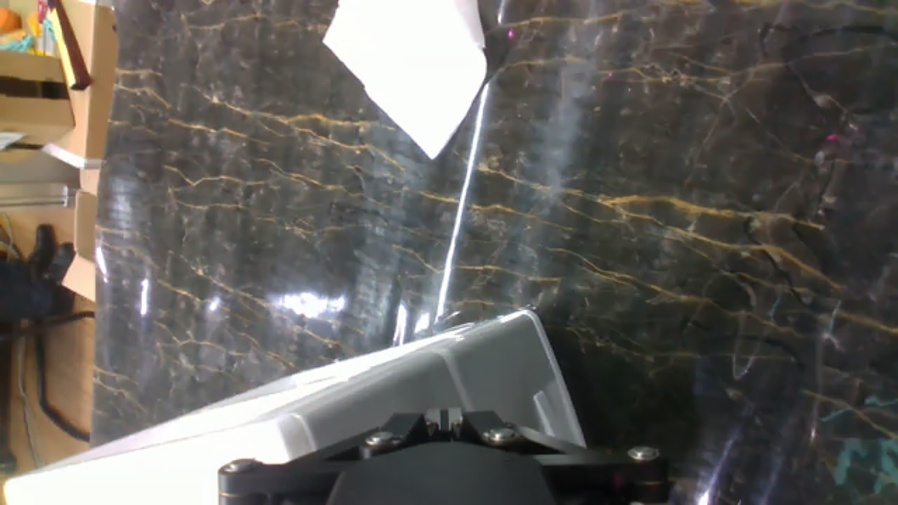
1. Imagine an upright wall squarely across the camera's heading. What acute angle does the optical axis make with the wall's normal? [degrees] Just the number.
56
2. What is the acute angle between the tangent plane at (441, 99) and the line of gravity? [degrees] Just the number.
79
